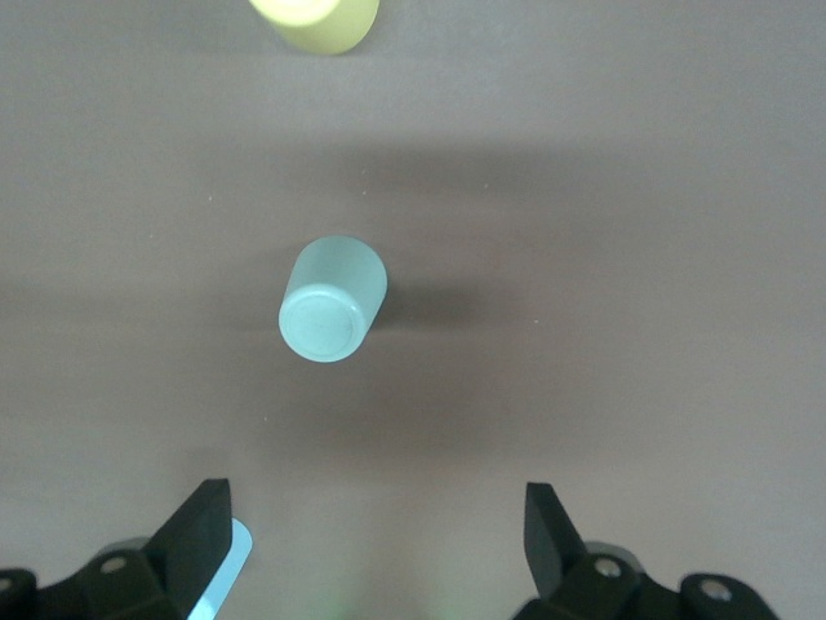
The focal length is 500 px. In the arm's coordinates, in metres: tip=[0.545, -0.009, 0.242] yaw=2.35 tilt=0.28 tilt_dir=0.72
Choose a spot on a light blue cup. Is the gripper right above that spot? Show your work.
Light blue cup: at (337, 289)
Where the gripper would land: (403, 265)
Gap right in the image ≈ -0.040 m
Gap up in the image ≈ 0.010 m (measured in the arm's xy plane; from this camera angle, the point appears below the landing spot)
Image right, in the arm's axes = (cos(yaw), sin(yaw)) = (cos(2.35), sin(2.35)) = (-0.703, 0.711)
Image up, in the arm's axes = (-sin(yaw), cos(yaw)) = (-0.711, -0.703)
Move = gap right × image right + gap up × image up = -0.040 × (-0.703, 0.711) + 0.010 × (-0.711, -0.703) = (0.021, -0.035) m
Goal = tip + move = (0.545, -0.009) + (0.021, -0.035) = (0.566, -0.044) m
Distance to move = √(0.021² + (-0.035)²) = 0.041 m
Lined up (within 0.02 m)? 0.041 ≥ 0.02, so no
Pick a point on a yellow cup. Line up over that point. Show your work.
Yellow cup: at (323, 26)
Where the gripper would land: (403, 265)
Gap right in the image ≈ -0.038 m
Gap up in the image ≈ 0.157 m
Image right, in the arm's axes = (cos(yaw), sin(yaw)) = (cos(2.35), sin(2.35)) = (-0.703, 0.711)
Image up, in the arm's axes = (-sin(yaw), cos(yaw)) = (-0.711, -0.703)
Move = gap right × image right + gap up × image up = -0.038 × (-0.703, 0.711) + 0.157 × (-0.711, -0.703) = (-0.085, -0.137) m
Goal = tip + move = (0.545, -0.009) + (-0.085, -0.137) = (0.460, -0.146) m
Distance to move = √((-0.085)² + (-0.137)²) = 0.161 m
Lined up already (within 0.02 m)? 0.161 ≥ 0.02, so no
